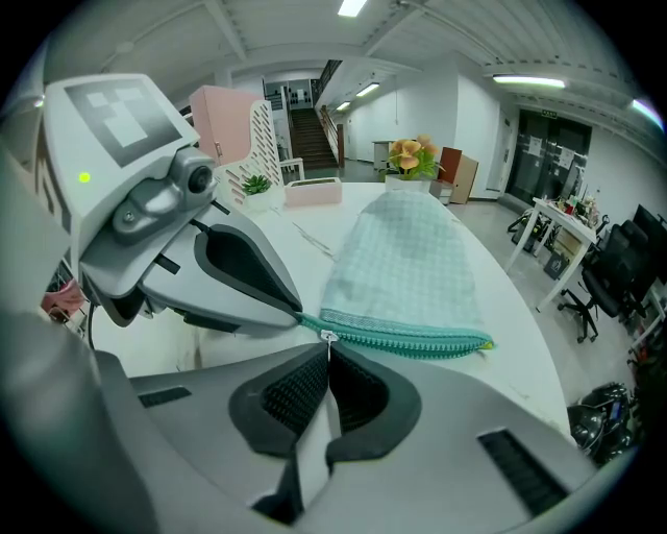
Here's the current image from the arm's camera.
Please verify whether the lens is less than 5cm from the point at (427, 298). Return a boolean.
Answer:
False
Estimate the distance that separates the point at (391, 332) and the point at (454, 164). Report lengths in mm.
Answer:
Approximately 3324mm
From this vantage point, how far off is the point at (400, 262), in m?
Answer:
Approximately 0.148m
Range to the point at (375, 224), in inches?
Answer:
Approximately 6.8in
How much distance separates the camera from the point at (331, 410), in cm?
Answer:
Approximately 9.3cm
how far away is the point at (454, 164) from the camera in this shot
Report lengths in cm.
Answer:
Approximately 202.2cm
